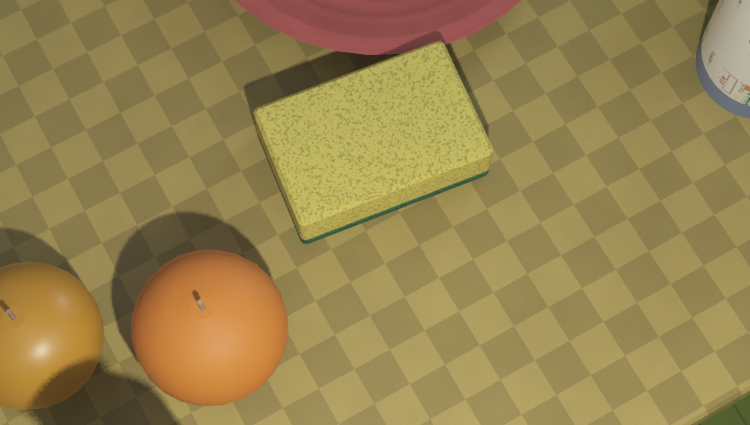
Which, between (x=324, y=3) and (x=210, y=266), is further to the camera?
(x=324, y=3)

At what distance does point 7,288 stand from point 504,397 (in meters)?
0.247

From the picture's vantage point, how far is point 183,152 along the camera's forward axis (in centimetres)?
78.1

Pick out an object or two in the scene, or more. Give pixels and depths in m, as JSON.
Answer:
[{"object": "sponge", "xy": [372, 142], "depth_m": 0.748}]

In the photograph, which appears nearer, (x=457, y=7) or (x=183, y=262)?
(x=183, y=262)

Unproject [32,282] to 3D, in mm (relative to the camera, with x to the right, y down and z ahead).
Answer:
(-160, 33, 693)

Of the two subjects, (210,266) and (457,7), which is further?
(457,7)

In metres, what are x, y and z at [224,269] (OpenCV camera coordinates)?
(-0.071, 0.027, 0.693)

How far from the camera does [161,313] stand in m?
0.684

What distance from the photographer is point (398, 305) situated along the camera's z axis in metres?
0.753

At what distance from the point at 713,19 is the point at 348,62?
0.632 ft

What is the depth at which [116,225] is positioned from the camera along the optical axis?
767mm

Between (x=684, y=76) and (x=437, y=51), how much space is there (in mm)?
138

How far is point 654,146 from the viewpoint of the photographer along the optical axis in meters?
0.783

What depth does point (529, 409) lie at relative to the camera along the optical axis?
736 millimetres

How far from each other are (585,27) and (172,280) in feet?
0.895

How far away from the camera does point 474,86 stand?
2.605 ft

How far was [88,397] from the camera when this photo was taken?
73.7 centimetres
